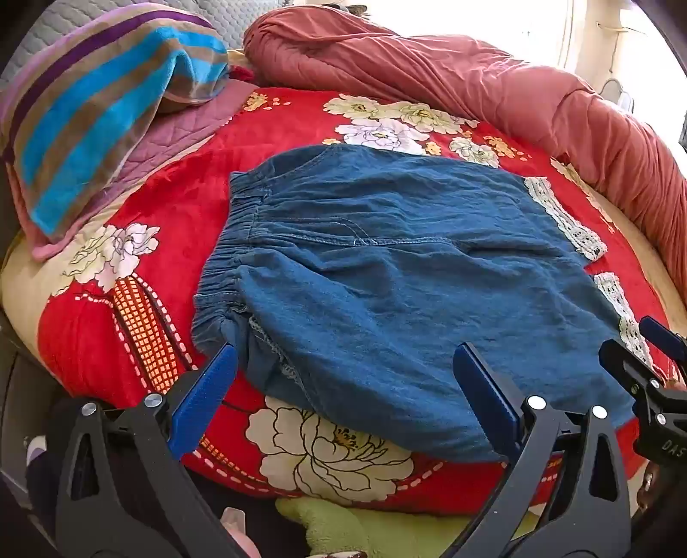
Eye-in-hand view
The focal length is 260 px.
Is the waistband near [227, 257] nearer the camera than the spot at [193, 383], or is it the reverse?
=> the spot at [193, 383]
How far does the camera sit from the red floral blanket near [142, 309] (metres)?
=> 0.161 m
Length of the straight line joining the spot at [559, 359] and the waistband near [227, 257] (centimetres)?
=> 28.1 cm
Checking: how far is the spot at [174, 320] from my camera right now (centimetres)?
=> 16.4 cm
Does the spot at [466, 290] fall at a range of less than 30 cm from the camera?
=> yes
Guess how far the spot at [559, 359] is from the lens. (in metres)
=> 0.156 m
